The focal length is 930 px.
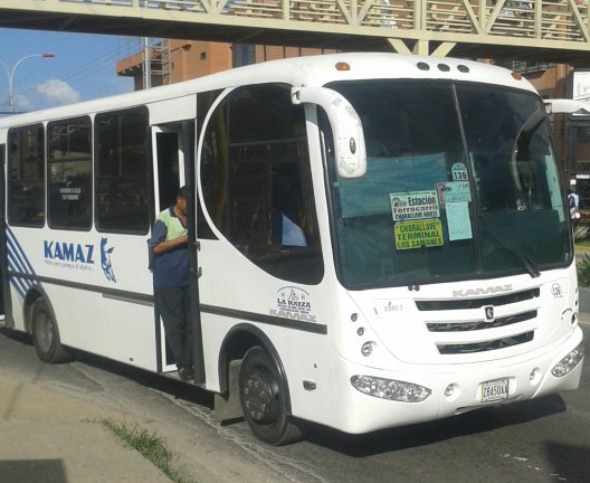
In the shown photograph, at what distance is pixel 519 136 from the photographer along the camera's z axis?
7029mm

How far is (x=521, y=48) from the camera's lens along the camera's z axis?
75.4ft

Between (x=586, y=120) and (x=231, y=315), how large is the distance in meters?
24.3

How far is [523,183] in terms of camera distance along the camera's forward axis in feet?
22.8

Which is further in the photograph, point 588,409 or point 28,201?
point 28,201

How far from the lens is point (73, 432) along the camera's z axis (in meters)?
7.03

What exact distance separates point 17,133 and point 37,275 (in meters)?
1.75

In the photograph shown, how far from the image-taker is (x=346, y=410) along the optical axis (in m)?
6.06

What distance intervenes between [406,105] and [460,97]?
0.51 metres

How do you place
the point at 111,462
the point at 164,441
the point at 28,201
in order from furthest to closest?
the point at 28,201, the point at 164,441, the point at 111,462

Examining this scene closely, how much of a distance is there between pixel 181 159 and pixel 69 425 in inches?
96.3

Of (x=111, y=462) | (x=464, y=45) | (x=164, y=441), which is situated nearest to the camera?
(x=111, y=462)

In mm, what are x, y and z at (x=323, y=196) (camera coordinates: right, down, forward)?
(190, -302, 6177)

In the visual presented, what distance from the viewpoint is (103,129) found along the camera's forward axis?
30.0ft

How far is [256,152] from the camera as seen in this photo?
22.6 feet

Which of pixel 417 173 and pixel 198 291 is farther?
pixel 198 291

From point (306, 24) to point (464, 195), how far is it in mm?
14083

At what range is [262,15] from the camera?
22.5 metres

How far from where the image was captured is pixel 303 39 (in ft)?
70.3

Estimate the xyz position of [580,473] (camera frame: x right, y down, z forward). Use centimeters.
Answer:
(195, 158, 631)

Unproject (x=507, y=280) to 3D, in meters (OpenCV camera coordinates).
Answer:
(1.51, 0.27, 6.54)

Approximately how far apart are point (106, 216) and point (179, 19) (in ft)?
35.0

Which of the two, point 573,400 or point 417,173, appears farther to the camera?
point 573,400
